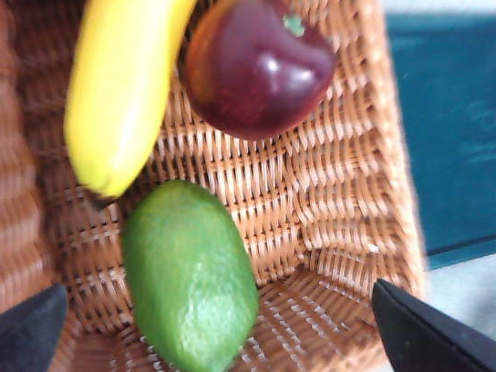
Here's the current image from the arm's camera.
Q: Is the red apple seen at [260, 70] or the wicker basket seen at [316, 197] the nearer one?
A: the red apple
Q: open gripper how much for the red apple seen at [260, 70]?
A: 6.2 centimeters
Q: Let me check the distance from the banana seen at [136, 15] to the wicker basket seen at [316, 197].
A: 12.8 centimeters
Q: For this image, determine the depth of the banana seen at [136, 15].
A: 17.1 centimeters
